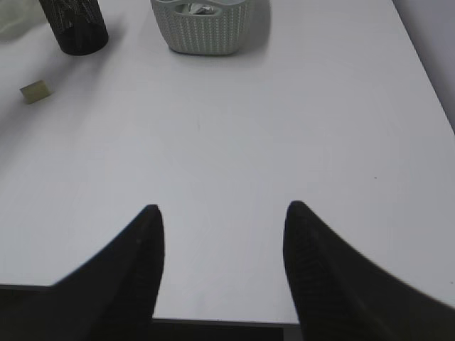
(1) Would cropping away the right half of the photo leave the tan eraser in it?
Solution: Yes
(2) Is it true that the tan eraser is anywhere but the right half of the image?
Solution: Yes
